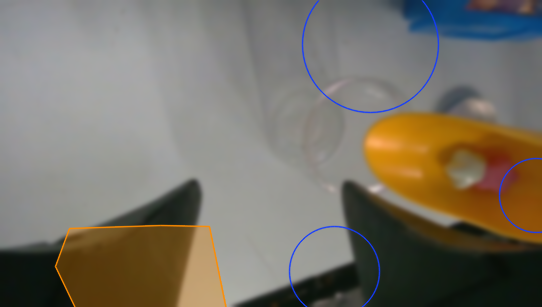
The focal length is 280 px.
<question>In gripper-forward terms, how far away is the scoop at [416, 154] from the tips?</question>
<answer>1.7 centimetres.</answer>
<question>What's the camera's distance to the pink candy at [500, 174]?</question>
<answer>15.0 centimetres.</answer>
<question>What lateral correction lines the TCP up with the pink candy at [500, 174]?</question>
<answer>Right: 12.8 centimetres.</answer>
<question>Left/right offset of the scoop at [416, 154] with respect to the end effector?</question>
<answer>Right: 8.4 centimetres.</answer>
